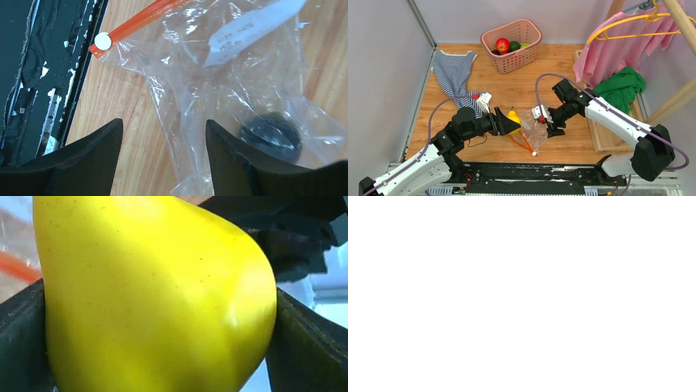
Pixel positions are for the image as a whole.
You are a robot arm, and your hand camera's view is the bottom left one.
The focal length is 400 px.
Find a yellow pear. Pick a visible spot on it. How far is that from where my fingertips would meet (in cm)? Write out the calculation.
Where the fingertips would meet: pixel (162, 287), depth: about 14.9 cm
Yellow pear: pixel (148, 305), depth: about 10.0 cm
Ahead = object depth - fingertip depth = 10.0 - 14.9 = -4.9 cm
Right of the fingertips: about -0.3 cm
Down from the fingertips: about -0.1 cm
Straight-line distance = sqrt(ahead^2 + right^2 + down^2) = sqrt((-4.9)^2 + (-0.3)^2 + (-0.1)^2) = 4.9 cm
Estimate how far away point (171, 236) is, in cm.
10.7
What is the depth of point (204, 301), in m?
0.10
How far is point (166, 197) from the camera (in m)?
0.12
